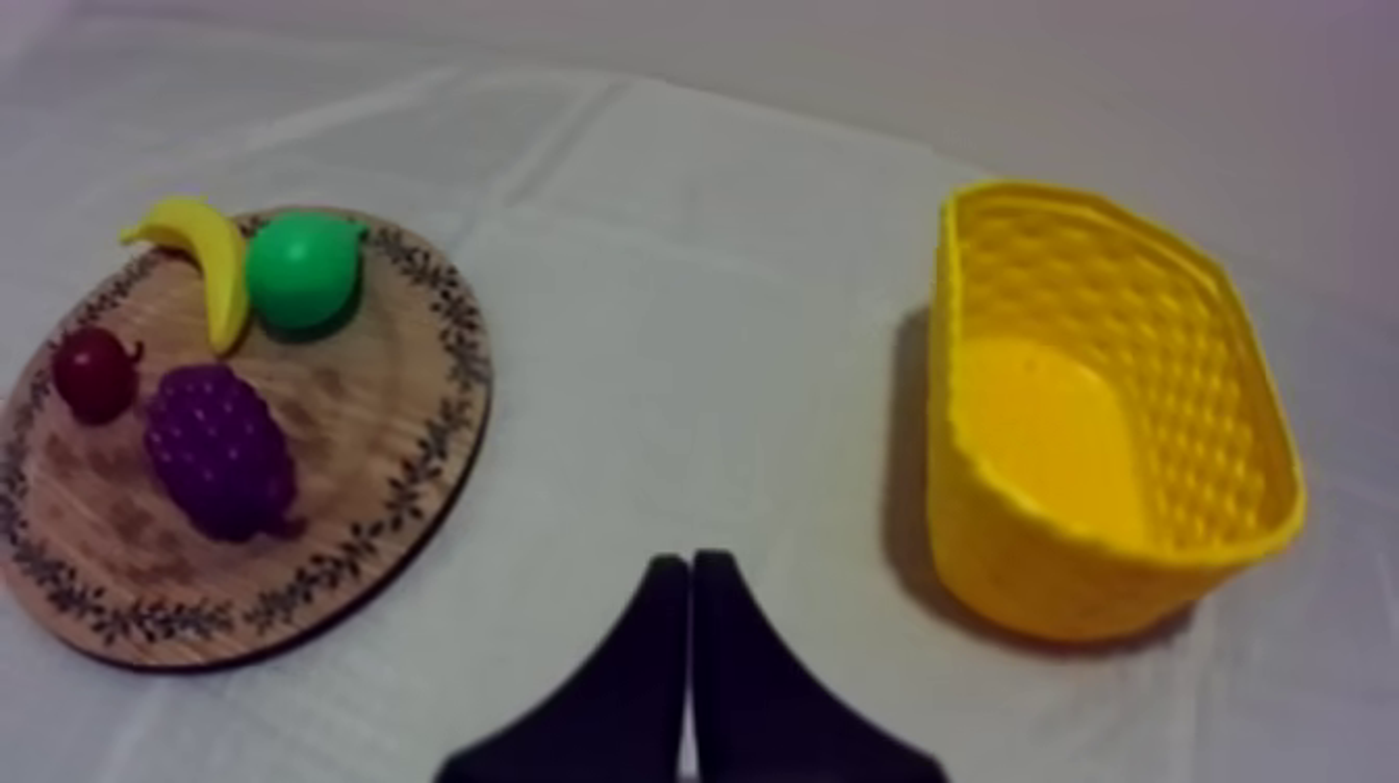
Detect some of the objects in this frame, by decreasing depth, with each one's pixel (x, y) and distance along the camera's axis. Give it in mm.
1. yellow plastic basket: [1110, 444], 411 mm
2. yellow toy banana: [190, 225], 390 mm
3. green toy fruit: [302, 269], 365 mm
4. round wooden plate: [384, 417], 363 mm
5. red toy cherry: [92, 371], 324 mm
6. purple toy grapes: [217, 448], 292 mm

